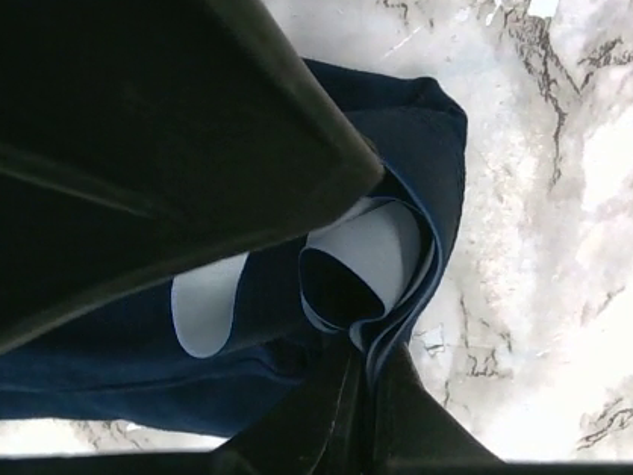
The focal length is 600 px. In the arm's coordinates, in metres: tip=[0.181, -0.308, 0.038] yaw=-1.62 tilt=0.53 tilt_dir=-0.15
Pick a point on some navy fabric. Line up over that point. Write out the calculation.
Navy fabric: at (114, 363)
Where the gripper would land: (372, 318)
Offset right in the picture ≈ -0.073 m
Offset up in the picture ≈ -0.010 m
Picture right, in the arm's axes = (cos(yaw), sin(yaw)) = (cos(-1.62), sin(-1.62)) = (-0.049, -0.999)
Picture up, in the arm's axes = (-sin(yaw), cos(yaw)) = (0.999, -0.049)
Move = offset right × picture right + offset up × picture up = -0.073 × (-0.049, -0.999) + (-0.010) × (0.999, -0.049) = (-0.006, 0.073) m
Goal = tip + move = (0.181, -0.308) + (-0.006, 0.073) = (0.175, -0.235) m
Distance to move = √((-0.006)² + 0.073²) = 0.073 m
Lined up already (within 0.02 m)? 0.073 ≥ 0.02, so no
